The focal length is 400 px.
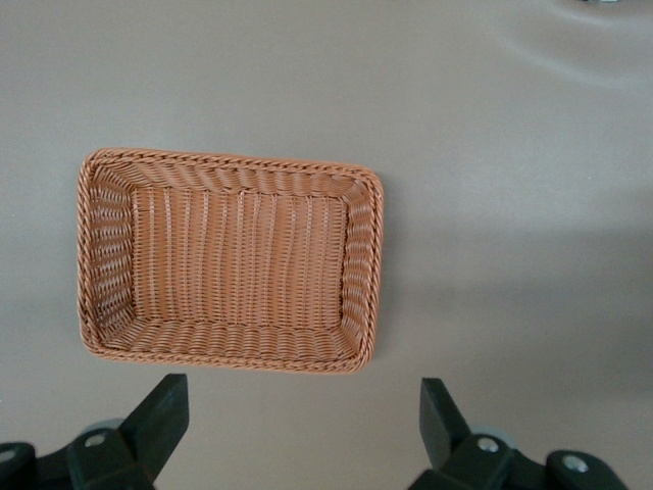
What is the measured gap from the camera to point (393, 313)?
529 mm

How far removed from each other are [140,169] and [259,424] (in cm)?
36.4

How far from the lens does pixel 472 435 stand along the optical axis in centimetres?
11.2

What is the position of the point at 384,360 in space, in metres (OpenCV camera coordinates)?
(0.074, 0.151, 0.535)

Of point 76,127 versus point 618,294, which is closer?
point 76,127

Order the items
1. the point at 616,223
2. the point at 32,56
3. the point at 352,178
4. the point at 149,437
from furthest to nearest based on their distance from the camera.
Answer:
the point at 616,223 → the point at 32,56 → the point at 352,178 → the point at 149,437

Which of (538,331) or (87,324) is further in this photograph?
(538,331)

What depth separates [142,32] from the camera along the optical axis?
0.485m

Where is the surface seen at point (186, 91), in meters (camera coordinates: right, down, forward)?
(-0.180, -0.198, 0.493)

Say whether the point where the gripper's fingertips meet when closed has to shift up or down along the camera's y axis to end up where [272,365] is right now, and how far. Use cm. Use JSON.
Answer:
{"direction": "down", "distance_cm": 7.8}

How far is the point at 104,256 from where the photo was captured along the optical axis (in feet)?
1.544

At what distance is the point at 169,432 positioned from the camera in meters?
0.134

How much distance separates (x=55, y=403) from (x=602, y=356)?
0.749 meters

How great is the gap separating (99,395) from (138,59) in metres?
0.440

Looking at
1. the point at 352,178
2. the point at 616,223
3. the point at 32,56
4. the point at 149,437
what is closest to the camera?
the point at 149,437

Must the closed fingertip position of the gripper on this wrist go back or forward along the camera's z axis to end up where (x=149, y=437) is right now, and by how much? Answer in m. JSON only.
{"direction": "back", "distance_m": 0.045}

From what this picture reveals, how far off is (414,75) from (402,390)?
0.416 metres

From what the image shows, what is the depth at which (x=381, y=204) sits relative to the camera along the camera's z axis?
0.452 metres

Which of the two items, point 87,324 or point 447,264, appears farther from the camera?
point 447,264

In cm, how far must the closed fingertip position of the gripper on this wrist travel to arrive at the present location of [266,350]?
33.8

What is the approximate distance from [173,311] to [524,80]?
0.545 metres

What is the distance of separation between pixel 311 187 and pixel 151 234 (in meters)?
0.215

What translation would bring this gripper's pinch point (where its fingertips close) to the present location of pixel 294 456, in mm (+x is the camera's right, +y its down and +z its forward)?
(-39, 224, 380)

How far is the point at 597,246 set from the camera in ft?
1.735

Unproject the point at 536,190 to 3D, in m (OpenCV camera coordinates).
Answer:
(0.272, -0.078, 0.519)

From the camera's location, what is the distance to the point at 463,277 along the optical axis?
0.527 meters

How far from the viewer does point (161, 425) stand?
12.8 cm
